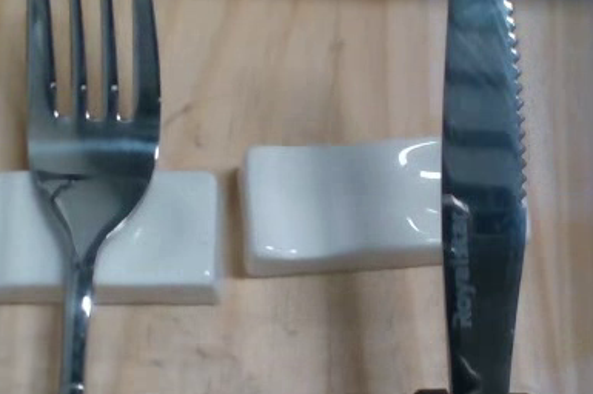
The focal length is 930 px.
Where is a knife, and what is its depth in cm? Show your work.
Location: (482, 213)
Edges: (442, 184), (522, 182)
Size in the image = √((522 - 442)² + (184 - 182)²) = 80 px
True size ≈ 1.4 cm
Distance = focal length · true size / size in the image = 930 · 1.4 / 80 = 16.3 cm
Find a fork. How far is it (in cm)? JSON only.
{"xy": [93, 163], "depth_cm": 23.5}
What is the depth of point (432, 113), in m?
0.269
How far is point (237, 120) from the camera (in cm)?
26.5
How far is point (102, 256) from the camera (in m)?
0.236
